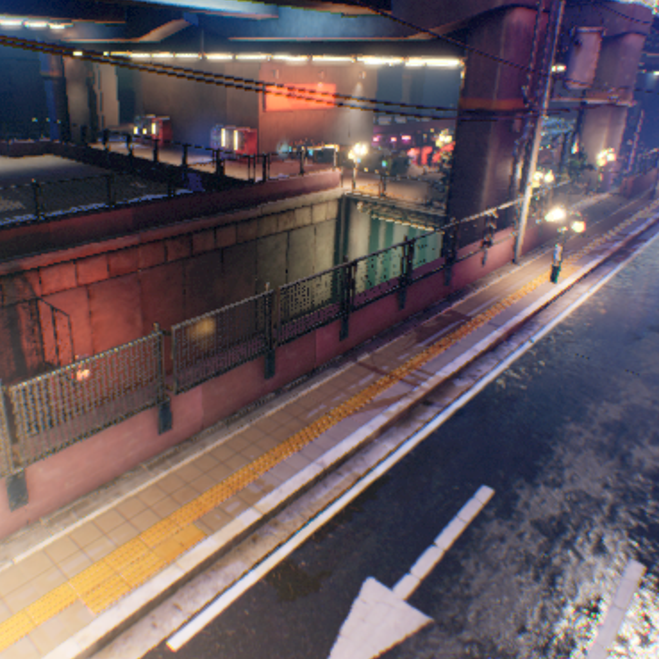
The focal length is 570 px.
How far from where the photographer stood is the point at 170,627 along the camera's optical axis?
22.8ft

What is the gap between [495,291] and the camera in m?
16.9

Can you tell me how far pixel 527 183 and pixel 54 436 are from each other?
15.4 meters

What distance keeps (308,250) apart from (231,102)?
43.2 ft

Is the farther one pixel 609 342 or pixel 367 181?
pixel 367 181

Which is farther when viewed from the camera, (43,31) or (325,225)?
(43,31)

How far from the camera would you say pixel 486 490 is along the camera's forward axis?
950 cm

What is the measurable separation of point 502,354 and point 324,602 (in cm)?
804

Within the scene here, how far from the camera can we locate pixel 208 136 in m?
36.5

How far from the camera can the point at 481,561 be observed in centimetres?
821

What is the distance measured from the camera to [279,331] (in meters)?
11.4

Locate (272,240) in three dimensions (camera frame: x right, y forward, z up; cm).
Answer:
(-263, 2551, 414)

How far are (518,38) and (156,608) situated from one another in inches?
745

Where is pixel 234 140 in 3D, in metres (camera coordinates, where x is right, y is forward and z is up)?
(-5.87, 33.89, 11.76)

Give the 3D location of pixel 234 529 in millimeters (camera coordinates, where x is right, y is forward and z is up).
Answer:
(-1320, 8080, -2689)

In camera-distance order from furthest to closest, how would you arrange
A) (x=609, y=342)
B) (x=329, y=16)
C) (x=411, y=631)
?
1. (x=329, y=16)
2. (x=609, y=342)
3. (x=411, y=631)

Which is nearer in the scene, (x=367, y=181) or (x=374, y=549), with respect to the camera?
(x=374, y=549)

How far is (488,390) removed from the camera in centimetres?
1227

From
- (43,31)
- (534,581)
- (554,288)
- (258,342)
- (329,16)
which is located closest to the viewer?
(534,581)

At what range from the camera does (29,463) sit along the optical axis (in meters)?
7.28

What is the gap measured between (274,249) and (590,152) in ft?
58.6

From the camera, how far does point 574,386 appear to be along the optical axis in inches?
497

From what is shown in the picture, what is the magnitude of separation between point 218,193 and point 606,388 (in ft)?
51.3
